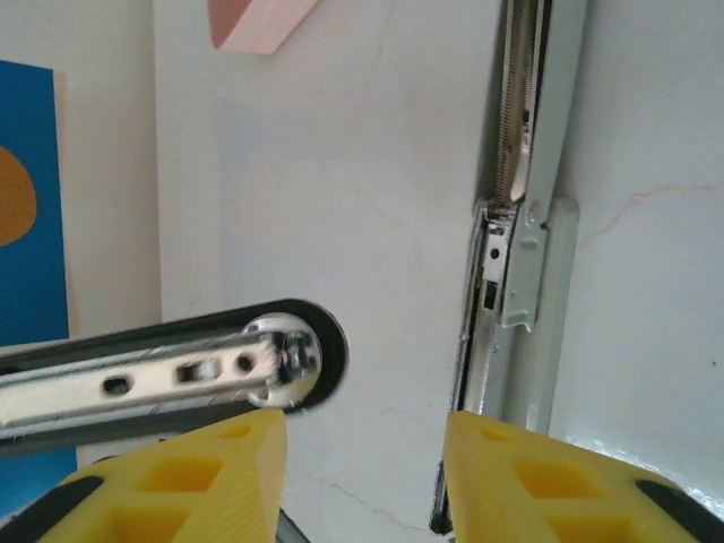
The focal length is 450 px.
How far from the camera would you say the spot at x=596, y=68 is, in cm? 15.7 centimeters
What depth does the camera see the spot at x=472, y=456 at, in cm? 7.3 centimeters
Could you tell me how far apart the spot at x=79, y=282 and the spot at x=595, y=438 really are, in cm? 76.5 centimeters
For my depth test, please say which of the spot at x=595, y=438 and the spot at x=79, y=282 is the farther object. the spot at x=79, y=282
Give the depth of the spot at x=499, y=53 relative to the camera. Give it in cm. 15.9 centimeters
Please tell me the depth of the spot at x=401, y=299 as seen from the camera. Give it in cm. 24.7 centimeters
